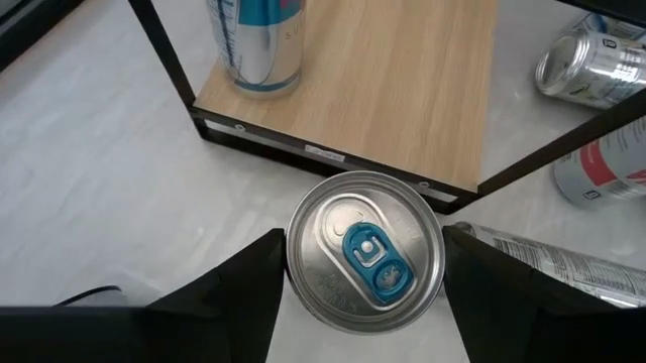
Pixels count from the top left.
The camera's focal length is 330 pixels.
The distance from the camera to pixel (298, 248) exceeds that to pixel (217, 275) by 1.2 inches.
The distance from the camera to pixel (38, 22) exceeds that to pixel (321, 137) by 2.0 inches.
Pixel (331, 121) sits 8.5 inches from the camera.
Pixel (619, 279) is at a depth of 7.7 inches.
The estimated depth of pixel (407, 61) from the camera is 9.5 inches.
